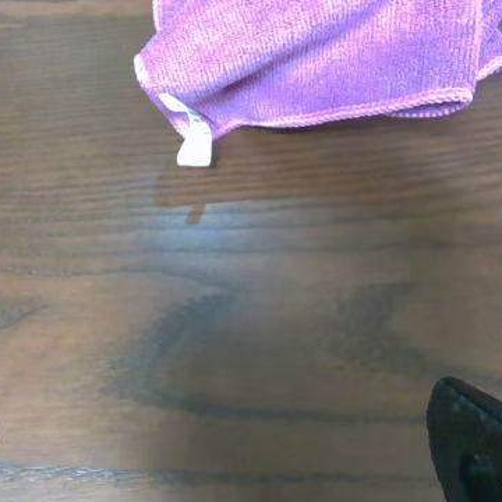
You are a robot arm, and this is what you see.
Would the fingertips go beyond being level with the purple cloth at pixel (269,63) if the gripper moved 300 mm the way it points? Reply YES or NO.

YES

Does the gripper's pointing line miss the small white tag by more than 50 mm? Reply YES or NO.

NO

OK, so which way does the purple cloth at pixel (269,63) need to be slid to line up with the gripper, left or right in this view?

left

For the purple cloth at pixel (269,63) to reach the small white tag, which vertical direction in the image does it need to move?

down

